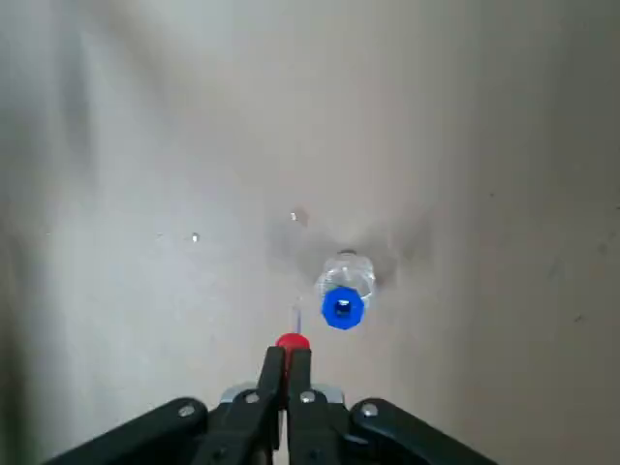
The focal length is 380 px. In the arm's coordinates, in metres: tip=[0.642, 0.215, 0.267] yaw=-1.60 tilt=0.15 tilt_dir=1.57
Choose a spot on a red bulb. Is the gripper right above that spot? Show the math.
Red bulb: at (291, 340)
Where the gripper would land: (337, 262)
Offset right in the picture ≈ 0.000 m
Offset up in the picture ≈ 0.011 m (measured in the arm's xy plane; from this camera angle, the point appears below the landing spot)
Picture right, in the arm's axes = (cos(yaw), sin(yaw)) = (cos(-1.60), sin(-1.60)) = (-0.029, -1.000)
Picture up, in the arm's axes = (-sin(yaw), cos(yaw)) = (1.000, -0.029)
Move = offset right × picture right + offset up × picture up = 0.000 × (-0.029, -1.000) + 0.011 × (1.000, -0.029) = (0.011, 0.000) m
New position = tip + move = (0.642, 0.215) + (0.011, 0.000) = (0.653, 0.215) m
Distance to move = √(0.011² + 0.000²) = 0.011 m
Lined up (within 0.02 m)? 0.011 < 0.02, so yes
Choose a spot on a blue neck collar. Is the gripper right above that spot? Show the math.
Blue neck collar: at (340, 307)
Where the gripper would land: (337, 262)
Offset right in the picture ≈ 0.007 m
Offset up in the picture ≈ -0.028 m
Picture right, in the arm's axes = (cos(yaw), sin(yaw)) = (cos(-1.60), sin(-1.60)) = (-0.029, -1.000)
Picture up, in the arm's axes = (-sin(yaw), cos(yaw)) = (1.000, -0.029)
Move = offset right × picture right + offset up × picture up = 0.007 × (-0.029, -1.000) + (-0.028) × (1.000, -0.029) = (-0.028, -0.006) m
New position = tip + move = (0.642, 0.215) + (-0.028, -0.006) = (0.614, 0.209) m
Distance to move = √((-0.028)² + (-0.006)²) = 0.029 m
Lined up (within 0.02 m)? 0.029 ≥ 0.02, so no
